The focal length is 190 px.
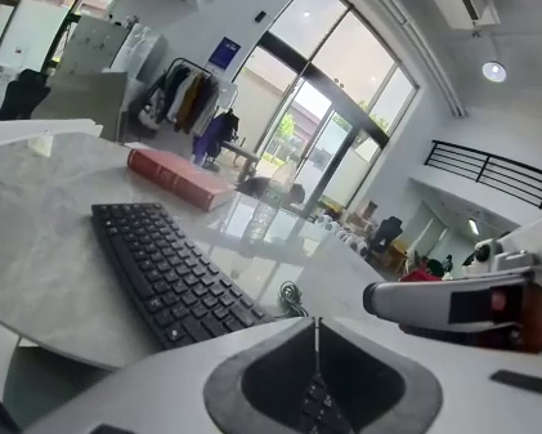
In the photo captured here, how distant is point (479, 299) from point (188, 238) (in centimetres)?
35.3

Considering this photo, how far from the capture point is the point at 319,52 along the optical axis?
9.241ft

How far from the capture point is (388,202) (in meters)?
3.876

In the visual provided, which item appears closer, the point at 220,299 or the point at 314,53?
the point at 220,299

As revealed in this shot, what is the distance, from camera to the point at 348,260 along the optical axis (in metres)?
0.678

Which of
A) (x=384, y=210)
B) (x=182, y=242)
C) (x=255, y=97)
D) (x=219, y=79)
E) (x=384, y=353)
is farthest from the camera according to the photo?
(x=384, y=210)

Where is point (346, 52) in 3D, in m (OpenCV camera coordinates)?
(1.272, -3.161, 2.845)

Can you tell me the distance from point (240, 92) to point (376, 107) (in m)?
2.731

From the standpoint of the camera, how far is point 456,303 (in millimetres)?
70

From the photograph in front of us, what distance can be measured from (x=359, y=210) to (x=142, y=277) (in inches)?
163.40

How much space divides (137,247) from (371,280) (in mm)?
657

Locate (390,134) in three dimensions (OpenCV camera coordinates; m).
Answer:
(2.574, -1.881, 3.583)

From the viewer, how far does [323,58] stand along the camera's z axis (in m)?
2.870

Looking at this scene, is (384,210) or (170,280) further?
(384,210)

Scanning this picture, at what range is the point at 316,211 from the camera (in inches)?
161.57

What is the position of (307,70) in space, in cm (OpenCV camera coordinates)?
(52.9, -262.4, 295.5)

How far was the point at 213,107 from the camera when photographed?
2448 mm

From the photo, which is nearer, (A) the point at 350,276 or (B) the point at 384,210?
(A) the point at 350,276

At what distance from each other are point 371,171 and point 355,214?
1.007 metres

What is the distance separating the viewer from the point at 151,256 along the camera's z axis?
0.240m

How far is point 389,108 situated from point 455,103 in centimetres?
181.4

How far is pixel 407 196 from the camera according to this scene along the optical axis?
389.4 centimetres

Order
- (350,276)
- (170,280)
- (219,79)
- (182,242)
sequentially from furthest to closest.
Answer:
(219,79) → (350,276) → (182,242) → (170,280)
